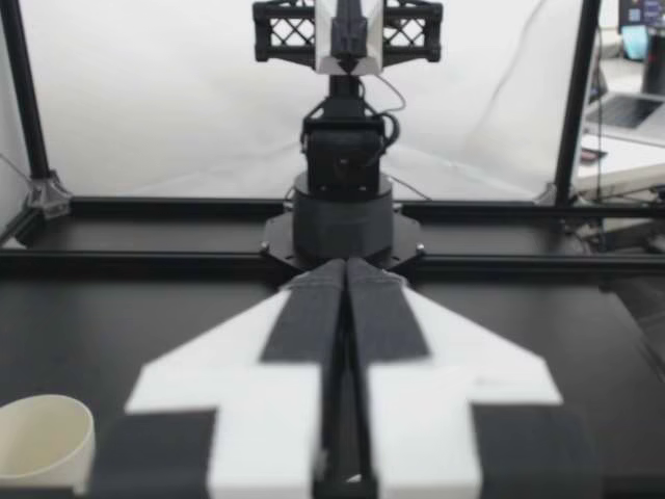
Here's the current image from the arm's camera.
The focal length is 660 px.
### Give me the depth of pixel (58, 174). Give it in inches.
Roughly 34.4 inches.

### Give me the depth of pixel (135, 261). Give it in inches.
Roughly 28.1 inches.

### Give me the depth of pixel (198, 115). Give it in inches.
Roughly 33.9 inches.

### Give me the depth of pixel (567, 18). Give it in inches.
Roughly 32.4 inches.

### Give me the depth of pixel (523, 333). Give it in inches.
Roughly 24.9 inches.

### Give me the depth of pixel (157, 192). Give it in inches.
Roughly 35.4 inches.

### Using depth, how far is pixel (198, 115) from pixel (157, 192)? Give it in inches.
Roughly 4.8 inches.

### From the camera, how far is pixel (111, 82)? Give it in inches.
Roughly 32.9 inches.

